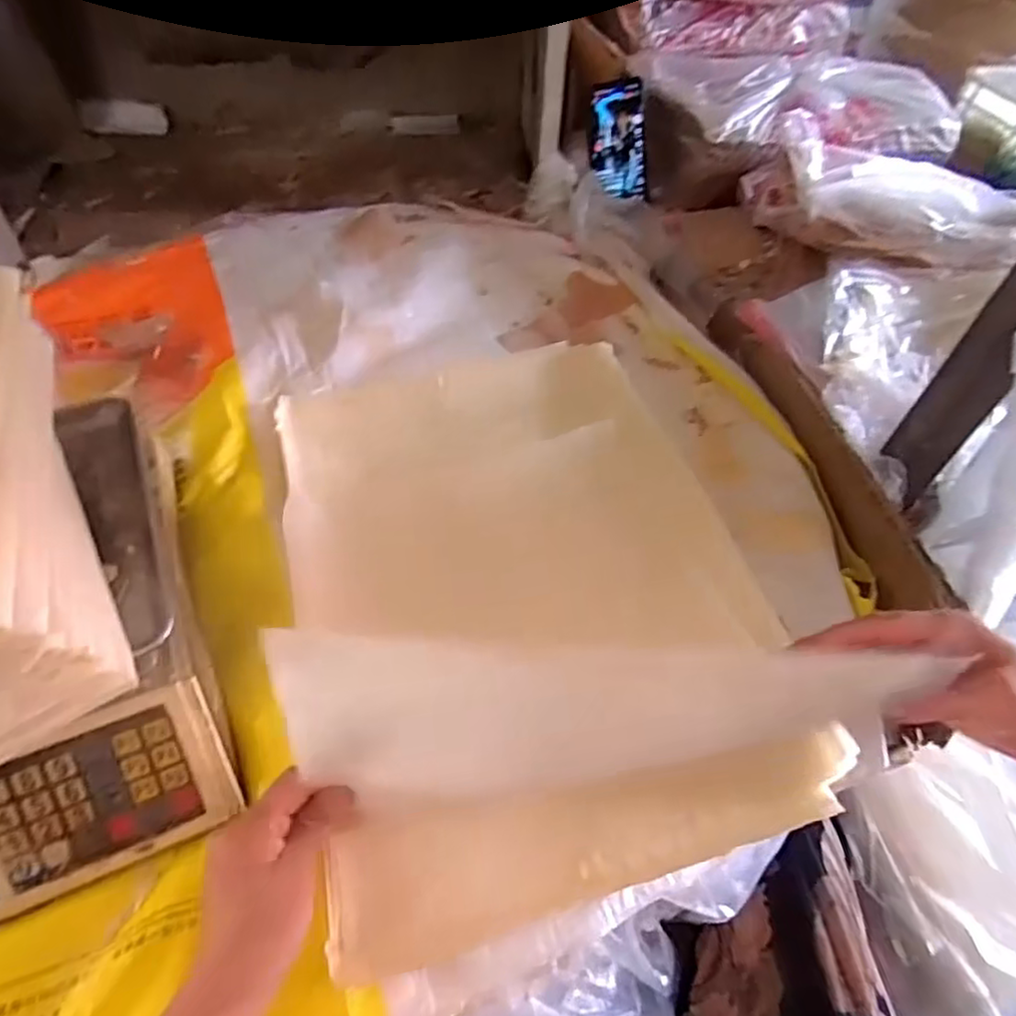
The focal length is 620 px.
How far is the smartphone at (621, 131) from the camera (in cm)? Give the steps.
Edge pixels: (615, 80), (620, 199)
True size across the line of sight ≈ 15.6 cm
Apparent size = sqrt((620 - 615)^2 + (199 - 80)^2) = 119 px
Depth = focal length * true size / apparent size = 620 * 15.6 / 119 = 81.3 cm
